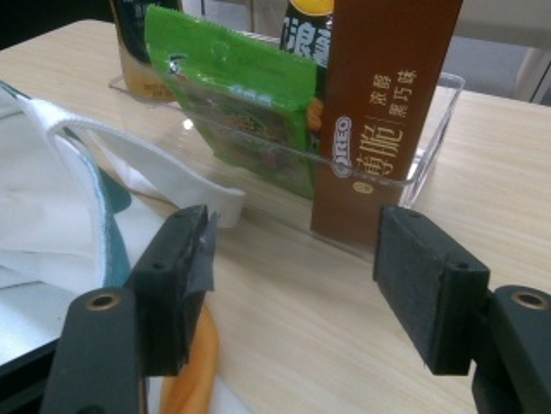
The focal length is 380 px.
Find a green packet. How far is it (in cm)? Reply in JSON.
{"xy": [240, 83], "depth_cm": 20.5}
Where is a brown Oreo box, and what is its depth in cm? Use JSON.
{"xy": [393, 33], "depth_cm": 16.6}
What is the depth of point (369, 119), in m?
0.20
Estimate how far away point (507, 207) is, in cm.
30.4
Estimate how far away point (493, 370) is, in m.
0.07
